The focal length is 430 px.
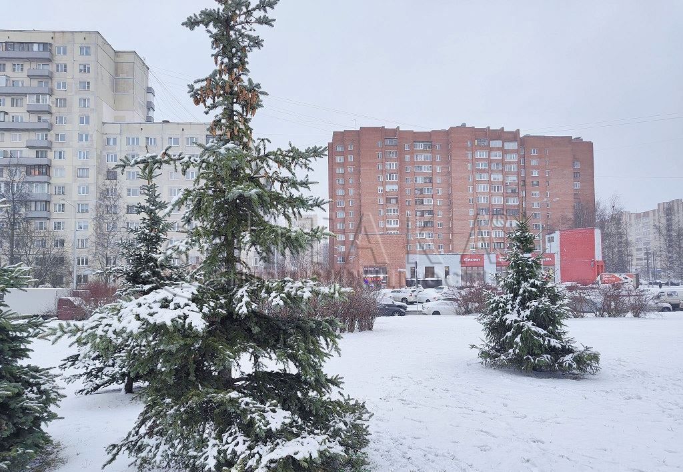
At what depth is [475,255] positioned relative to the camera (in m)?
56.0

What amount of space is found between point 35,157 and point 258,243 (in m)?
60.8

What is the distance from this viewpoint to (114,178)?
52219 mm

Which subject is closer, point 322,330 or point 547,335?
point 322,330

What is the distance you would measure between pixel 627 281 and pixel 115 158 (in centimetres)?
5569

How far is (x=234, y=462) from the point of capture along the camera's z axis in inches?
135

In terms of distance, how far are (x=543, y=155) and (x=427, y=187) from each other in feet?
68.2

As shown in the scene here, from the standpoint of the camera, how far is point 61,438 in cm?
551

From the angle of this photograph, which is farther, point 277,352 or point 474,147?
point 474,147

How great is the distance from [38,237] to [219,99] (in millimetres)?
49566

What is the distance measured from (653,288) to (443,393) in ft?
134

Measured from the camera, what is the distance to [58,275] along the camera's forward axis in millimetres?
45312

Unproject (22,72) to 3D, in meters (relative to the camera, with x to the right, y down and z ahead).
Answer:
(-39.08, -20.05, 52.59)

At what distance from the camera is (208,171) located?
13.6 feet

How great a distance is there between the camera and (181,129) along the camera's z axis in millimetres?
52938

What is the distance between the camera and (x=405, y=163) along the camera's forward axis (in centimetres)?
7138

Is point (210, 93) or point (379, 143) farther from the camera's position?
point (379, 143)

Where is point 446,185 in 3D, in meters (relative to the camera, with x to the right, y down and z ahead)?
(17.50, -8.50, 71.56)

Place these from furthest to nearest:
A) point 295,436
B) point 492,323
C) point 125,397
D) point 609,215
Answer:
point 609,215, point 492,323, point 125,397, point 295,436

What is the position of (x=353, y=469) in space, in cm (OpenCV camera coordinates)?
(12, 222, 409)

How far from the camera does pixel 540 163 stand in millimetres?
73000

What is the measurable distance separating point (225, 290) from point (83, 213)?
56.5 metres

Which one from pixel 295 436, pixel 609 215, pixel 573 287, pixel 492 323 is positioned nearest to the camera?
pixel 295 436
